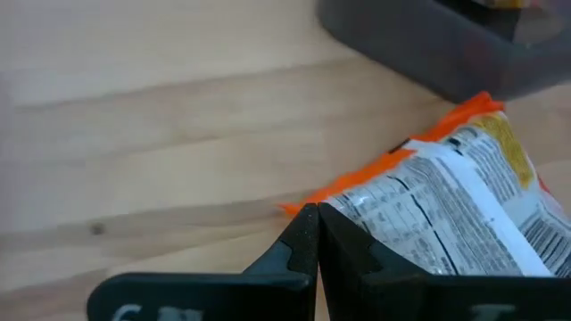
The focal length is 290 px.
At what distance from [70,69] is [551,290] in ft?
0.582

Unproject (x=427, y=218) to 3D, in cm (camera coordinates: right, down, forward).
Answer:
(5.6, 2.2, 11.4)

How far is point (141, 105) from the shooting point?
0.449 feet

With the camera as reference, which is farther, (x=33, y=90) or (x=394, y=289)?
(x=33, y=90)

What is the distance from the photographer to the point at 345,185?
0.428 ft

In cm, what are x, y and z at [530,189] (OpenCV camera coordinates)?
(11.0, 1.2, 12.9)

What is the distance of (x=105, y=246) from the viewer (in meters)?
0.121

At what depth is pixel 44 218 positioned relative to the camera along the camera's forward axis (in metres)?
0.120

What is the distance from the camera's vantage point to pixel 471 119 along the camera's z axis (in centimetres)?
13.7

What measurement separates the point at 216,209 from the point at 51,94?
0.302 ft

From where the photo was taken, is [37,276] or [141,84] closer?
[37,276]

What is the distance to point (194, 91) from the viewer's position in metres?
0.143

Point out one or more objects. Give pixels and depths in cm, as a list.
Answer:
- packet (464, 222): 11.4 cm

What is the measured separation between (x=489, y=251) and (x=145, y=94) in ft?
0.539

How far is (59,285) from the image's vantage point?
0.116m

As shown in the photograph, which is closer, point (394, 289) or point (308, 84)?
point (394, 289)

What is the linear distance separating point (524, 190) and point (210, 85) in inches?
6.09

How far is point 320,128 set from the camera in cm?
15.0
